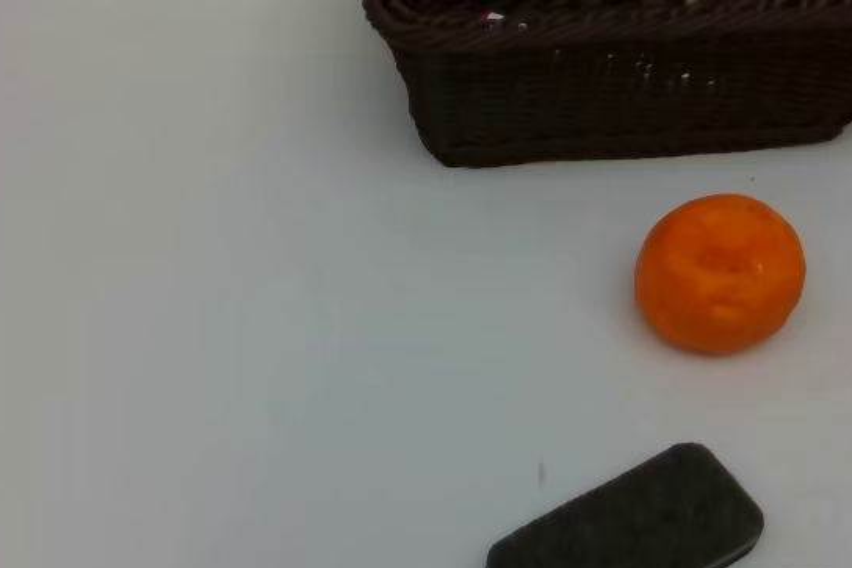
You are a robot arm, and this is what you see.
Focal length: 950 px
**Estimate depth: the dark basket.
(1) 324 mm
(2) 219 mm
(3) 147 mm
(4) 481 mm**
(4)

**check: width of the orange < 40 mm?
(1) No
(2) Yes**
(1)

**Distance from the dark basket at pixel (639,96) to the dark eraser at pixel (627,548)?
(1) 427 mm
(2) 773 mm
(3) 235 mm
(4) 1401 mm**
(3)

